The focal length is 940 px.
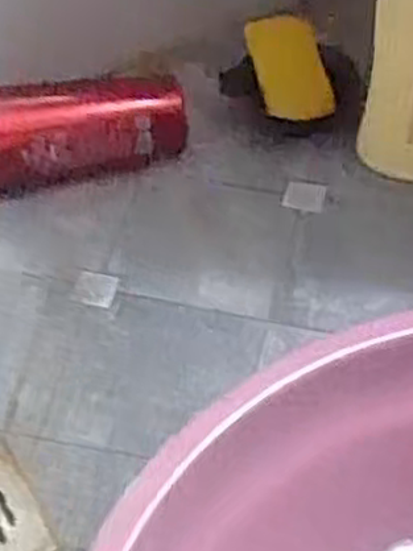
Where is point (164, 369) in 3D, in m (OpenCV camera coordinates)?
(-0.032, 0.072, 0.714)

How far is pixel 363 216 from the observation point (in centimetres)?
83.2

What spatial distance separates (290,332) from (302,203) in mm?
146

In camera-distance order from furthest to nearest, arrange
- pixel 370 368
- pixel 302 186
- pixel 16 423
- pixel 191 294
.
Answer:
pixel 302 186, pixel 191 294, pixel 16 423, pixel 370 368

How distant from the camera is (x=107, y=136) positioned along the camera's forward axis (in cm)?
81.1

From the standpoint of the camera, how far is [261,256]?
78.5 centimetres

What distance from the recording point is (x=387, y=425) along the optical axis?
54.8 cm

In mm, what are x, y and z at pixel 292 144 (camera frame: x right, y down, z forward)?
(77, -118, 861)

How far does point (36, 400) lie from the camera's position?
703mm

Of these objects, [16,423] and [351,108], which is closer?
[16,423]

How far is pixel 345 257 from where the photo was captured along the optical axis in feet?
2.610

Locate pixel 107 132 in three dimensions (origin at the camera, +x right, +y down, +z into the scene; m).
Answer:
(-0.086, -0.123, 0.812)

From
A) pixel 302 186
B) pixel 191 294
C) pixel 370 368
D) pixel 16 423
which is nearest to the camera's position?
pixel 370 368

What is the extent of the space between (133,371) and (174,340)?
0.041 meters

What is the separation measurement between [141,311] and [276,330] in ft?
0.356

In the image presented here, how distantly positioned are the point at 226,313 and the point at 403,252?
0.553 ft

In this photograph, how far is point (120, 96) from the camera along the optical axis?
2.739 feet

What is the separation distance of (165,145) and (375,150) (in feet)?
0.601

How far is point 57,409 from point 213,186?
257 mm

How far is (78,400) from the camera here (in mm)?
702

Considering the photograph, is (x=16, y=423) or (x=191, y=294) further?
(x=191, y=294)

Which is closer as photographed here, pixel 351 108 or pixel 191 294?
pixel 191 294

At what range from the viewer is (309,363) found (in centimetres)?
50.6
